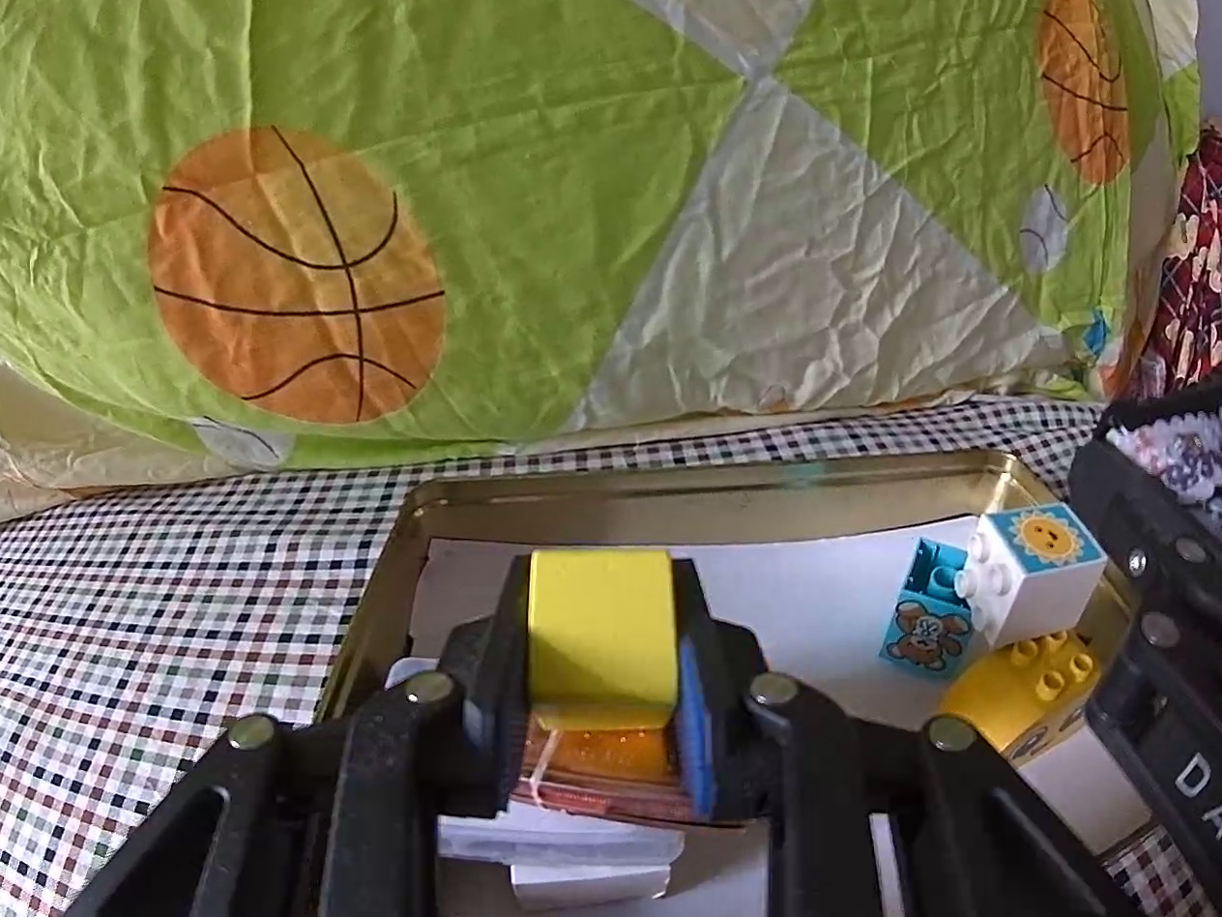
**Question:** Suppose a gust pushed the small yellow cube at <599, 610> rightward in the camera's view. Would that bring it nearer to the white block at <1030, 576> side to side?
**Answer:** yes

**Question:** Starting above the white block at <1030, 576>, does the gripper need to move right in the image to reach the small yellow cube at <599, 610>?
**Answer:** no

